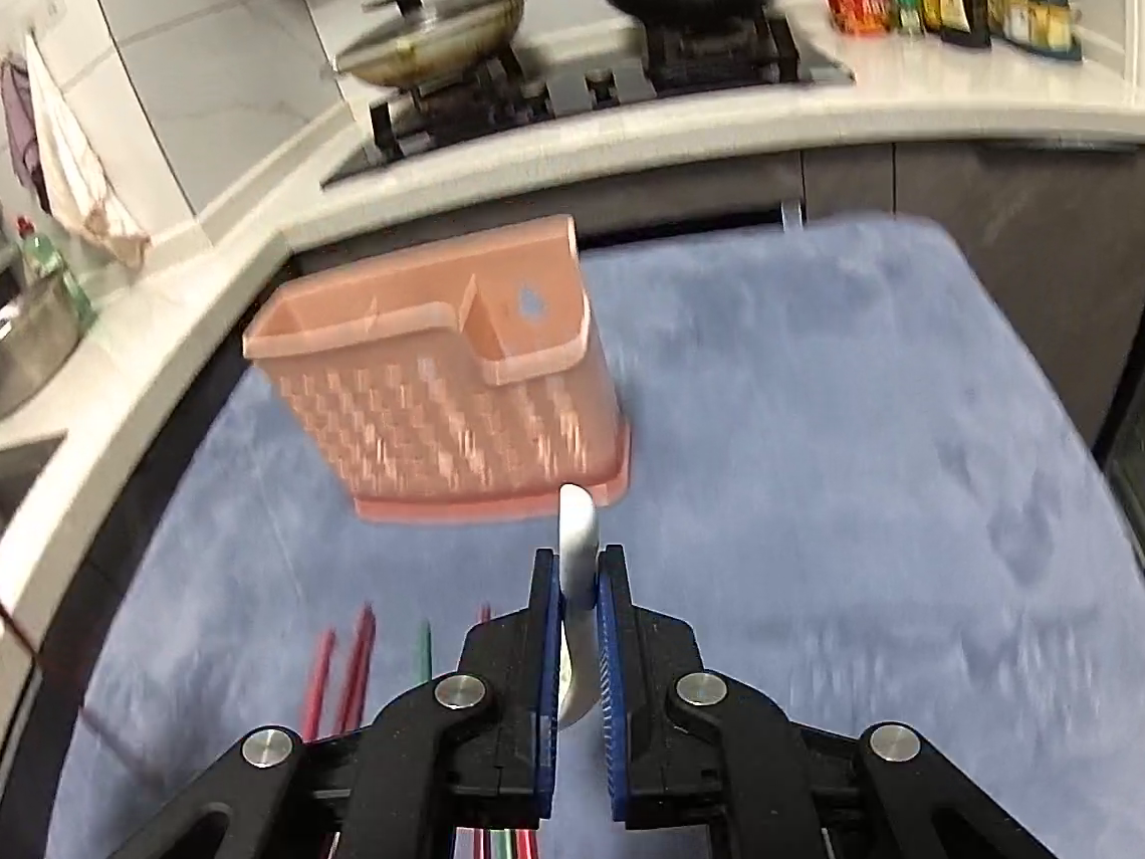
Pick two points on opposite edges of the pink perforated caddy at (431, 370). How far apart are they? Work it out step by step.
Real span ≈ 16.6 cm
Edge pixels: (404, 250), (466, 521)
Apparent span = √((466 - 404)² + (521 - 250)²) = 278 px
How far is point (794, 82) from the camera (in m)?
0.684
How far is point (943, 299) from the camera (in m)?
0.411
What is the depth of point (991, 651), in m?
0.233
